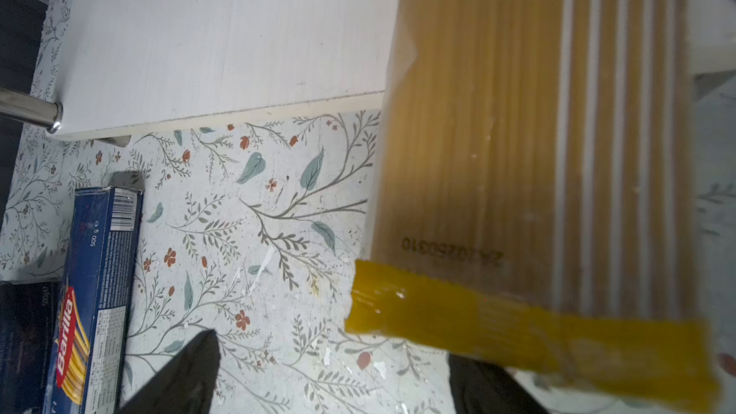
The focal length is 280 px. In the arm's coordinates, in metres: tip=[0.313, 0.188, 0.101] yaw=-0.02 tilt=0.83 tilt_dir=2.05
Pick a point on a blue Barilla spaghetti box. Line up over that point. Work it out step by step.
Blue Barilla spaghetti box: at (82, 398)
Going straight down, the gripper lands at: (397, 307)
Gap right in the picture ≈ -0.279 m
Gap up in the picture ≈ -0.086 m
Picture right, in the arm's axes = (cos(yaw), sin(yaw)) = (cos(-0.02), sin(-0.02)) = (1.000, -0.020)
Picture up, in the arm's axes = (-sin(yaw), cos(yaw)) = (0.020, 1.000)
Move = gap right × picture right + gap up × picture up = -0.279 × (1.000, -0.020) + (-0.086) × (0.020, 1.000) = (-0.281, -0.080) m
Target = tip + move = (0.313, 0.188) + (-0.281, -0.080) = (0.032, 0.108) m
Length of the move = √((-0.281)² + (-0.080)²) = 0.292 m
Lined up before moving (within 0.02 m)? 0.292 ≥ 0.02, so no
